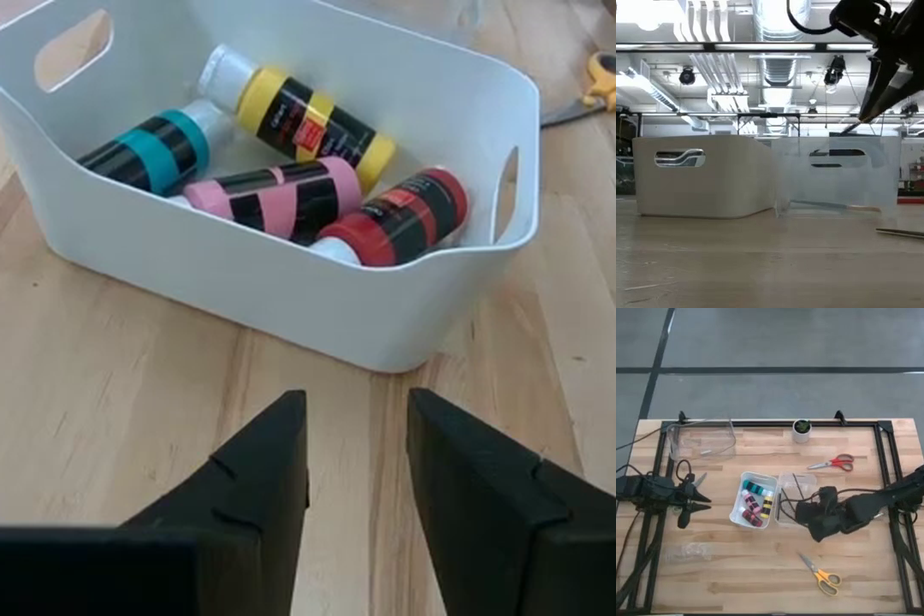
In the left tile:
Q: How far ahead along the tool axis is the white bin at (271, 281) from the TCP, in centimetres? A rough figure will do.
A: 9 centimetres.
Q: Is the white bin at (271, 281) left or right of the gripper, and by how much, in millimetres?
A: Left: 25 millimetres.
